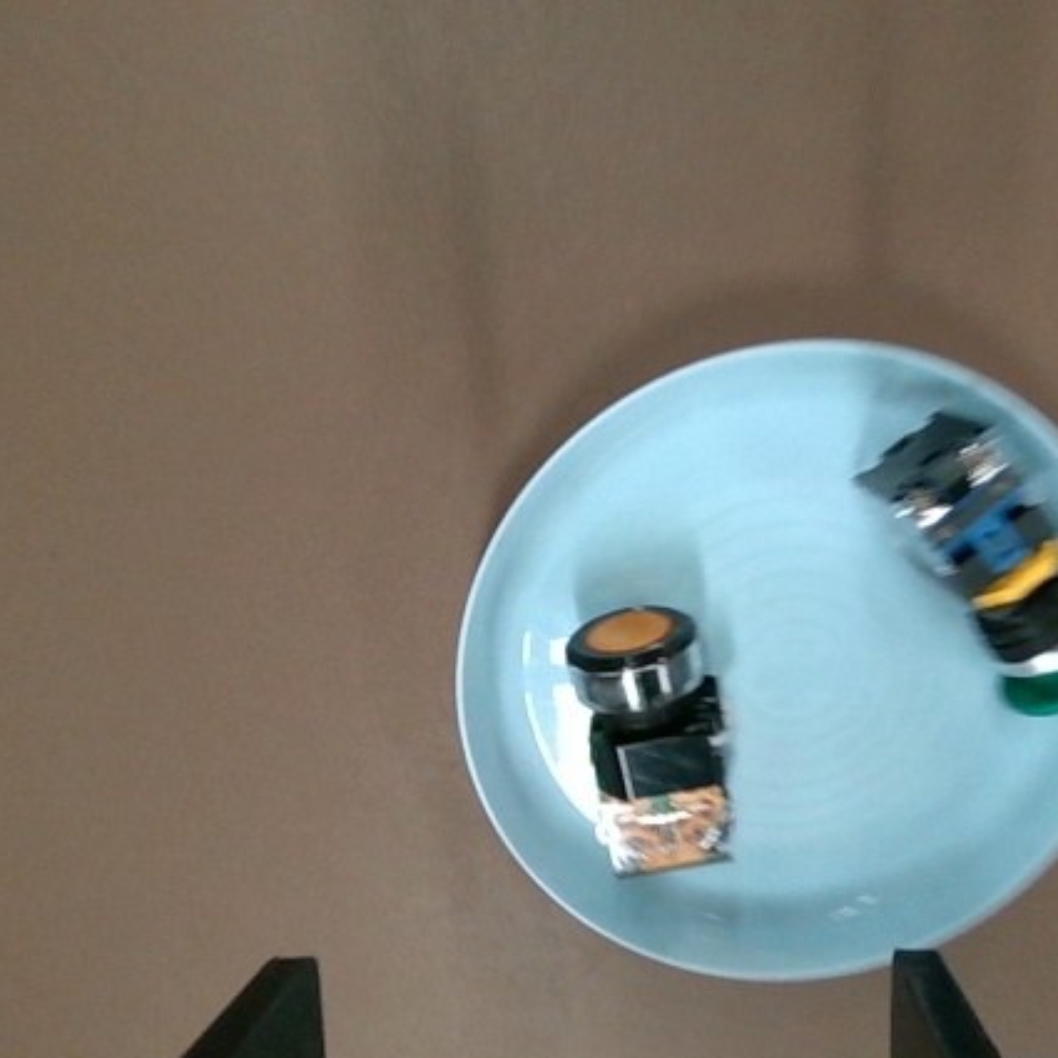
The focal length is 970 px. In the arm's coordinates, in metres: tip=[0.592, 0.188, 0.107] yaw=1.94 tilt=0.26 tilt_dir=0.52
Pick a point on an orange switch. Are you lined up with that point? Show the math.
Orange switch: at (643, 735)
Where the gripper would land: (616, 729)
Gap right in the image ≈ 0.007 m
Gap up in the image ≈ -0.002 m
Image right, in the arm's axes = (cos(yaw), sin(yaw)) = (cos(1.94), sin(1.94)) = (-0.361, 0.933)
Image up, in the arm's axes = (-sin(yaw), cos(yaw)) = (-0.933, -0.361)
Move = gap right × image right + gap up × image up = 0.007 × (-0.361, 0.933) + (-0.002) × (-0.933, -0.361) = (-0.001, 0.007) m
Target = tip + move = (0.592, 0.188) + (-0.001, 0.007) = (0.591, 0.195) m
Distance to move = √((-0.001)² + 0.007²) = 0.007 m
Lined up (within 0.02 m)? 0.007 < 0.02, so yes
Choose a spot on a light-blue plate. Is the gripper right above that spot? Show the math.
Light-blue plate: at (837, 720)
Where the gripper would land: (616, 729)
Gap right in the image ≈ 0.065 m
Gap up in the image ≈ -0.015 m
Image right, in the arm's axes = (cos(yaw), sin(yaw)) = (cos(1.94), sin(1.94)) = (-0.361, 0.933)
Image up, in the arm's axes = (-sin(yaw), cos(yaw)) = (-0.933, -0.361)
Move = gap right × image right + gap up × image up = 0.065 × (-0.361, 0.933) + (-0.015) × (-0.933, -0.361) = (-0.009, 0.066) m
Target = tip + move = (0.592, 0.188) + (-0.009, 0.066) = (0.583, 0.254) m
Distance to move = √((-0.009)² + 0.066²) = 0.067 m
Lined up (within 0.02 m)? 0.067 ≥ 0.02, so no
